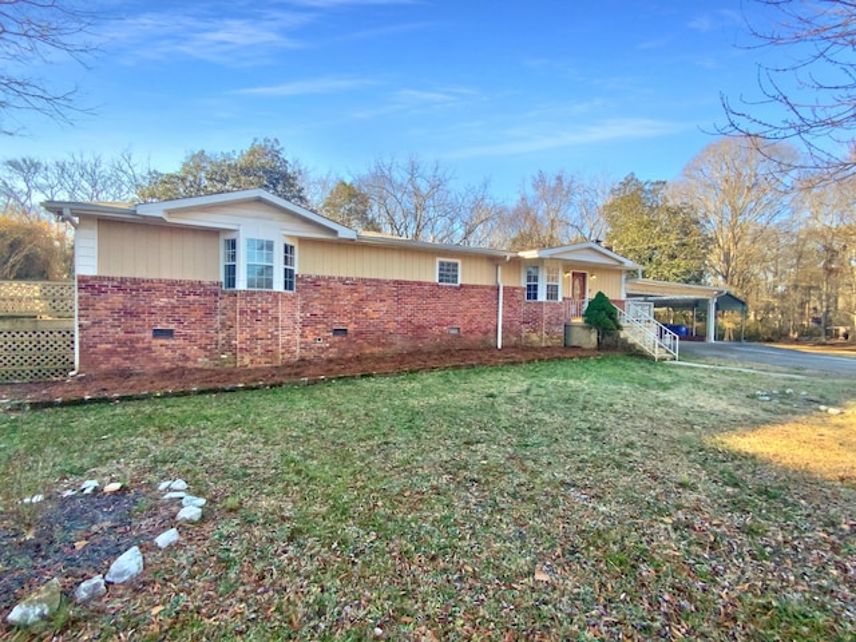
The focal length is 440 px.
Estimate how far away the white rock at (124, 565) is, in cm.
234.0
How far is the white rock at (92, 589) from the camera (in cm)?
217.0
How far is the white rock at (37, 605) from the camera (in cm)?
200.6
